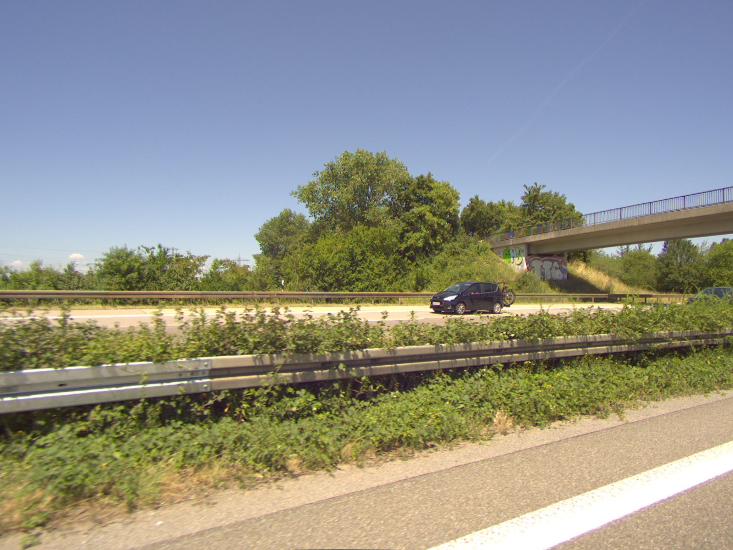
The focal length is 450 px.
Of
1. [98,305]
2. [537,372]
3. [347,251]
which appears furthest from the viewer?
[347,251]

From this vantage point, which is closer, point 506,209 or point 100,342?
point 100,342

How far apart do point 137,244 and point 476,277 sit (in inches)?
1188

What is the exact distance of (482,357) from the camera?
597 centimetres

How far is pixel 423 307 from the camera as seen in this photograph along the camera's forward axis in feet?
75.3

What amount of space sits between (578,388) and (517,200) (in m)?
62.8

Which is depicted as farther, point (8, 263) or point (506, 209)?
point (506, 209)

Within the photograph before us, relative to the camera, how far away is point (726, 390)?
651cm

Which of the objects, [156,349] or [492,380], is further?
[492,380]

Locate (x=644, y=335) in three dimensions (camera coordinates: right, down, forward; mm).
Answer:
(4876, 1014, 8149)

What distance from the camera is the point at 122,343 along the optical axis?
3.91 meters

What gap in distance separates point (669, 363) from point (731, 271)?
9195 centimetres

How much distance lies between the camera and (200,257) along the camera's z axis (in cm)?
2584

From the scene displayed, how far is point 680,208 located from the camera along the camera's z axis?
107ft

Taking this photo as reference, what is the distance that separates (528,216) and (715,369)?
2037 inches

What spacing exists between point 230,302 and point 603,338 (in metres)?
18.3

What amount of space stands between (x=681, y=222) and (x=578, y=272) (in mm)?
14590

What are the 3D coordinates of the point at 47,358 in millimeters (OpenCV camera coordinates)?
(-2606, 655, 3561)

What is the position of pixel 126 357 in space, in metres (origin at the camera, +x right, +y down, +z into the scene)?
(-2.06, 0.68, 3.76)

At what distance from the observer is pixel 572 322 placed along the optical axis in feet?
24.3

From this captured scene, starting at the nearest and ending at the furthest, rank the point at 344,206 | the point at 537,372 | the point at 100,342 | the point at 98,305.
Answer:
the point at 100,342 → the point at 537,372 → the point at 98,305 → the point at 344,206

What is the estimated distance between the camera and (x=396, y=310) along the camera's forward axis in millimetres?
20652

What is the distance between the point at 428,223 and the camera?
52921 millimetres
